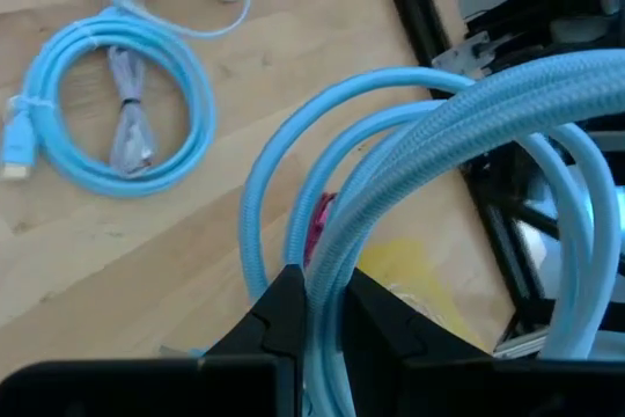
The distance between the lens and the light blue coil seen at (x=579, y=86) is 6.5 centimetres.
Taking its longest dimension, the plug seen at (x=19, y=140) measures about 4.5 centimetres.
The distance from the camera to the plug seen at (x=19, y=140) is 24.3 centimetres.
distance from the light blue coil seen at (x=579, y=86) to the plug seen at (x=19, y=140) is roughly 28.9 centimetres
